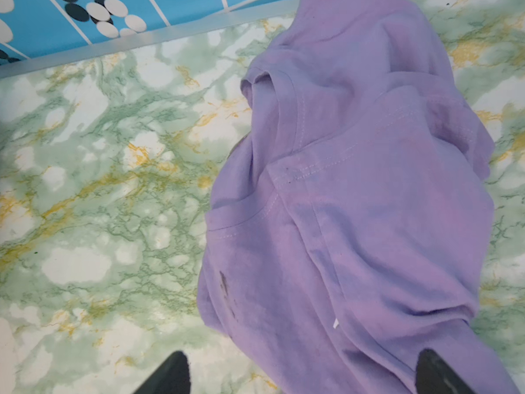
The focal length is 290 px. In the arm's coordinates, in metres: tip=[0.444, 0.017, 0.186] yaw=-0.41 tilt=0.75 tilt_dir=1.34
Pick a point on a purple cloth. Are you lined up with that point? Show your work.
Purple cloth: at (351, 214)
Where the gripper would land if lowered vertically: (324, 318)
Offset right in the image ≈ 0.024 m
Offset up in the image ≈ 0.074 m
Image right, in the arm's axes = (cos(yaw), sin(yaw)) = (cos(-0.41), sin(-0.41)) = (0.917, -0.399)
Image up, in the arm's axes = (-sin(yaw), cos(yaw)) = (0.399, 0.917)
Move = offset right × image right + offset up × image up = 0.024 × (0.917, -0.399) + 0.074 × (0.399, 0.917) = (0.052, 0.058) m
Target = tip + move = (0.444, 0.017) + (0.052, 0.058) = (0.496, 0.075) m
Distance to move = √(0.052² + 0.058²) = 0.078 m
Lined up (within 0.02 m)? 0.078 ≥ 0.02, so no
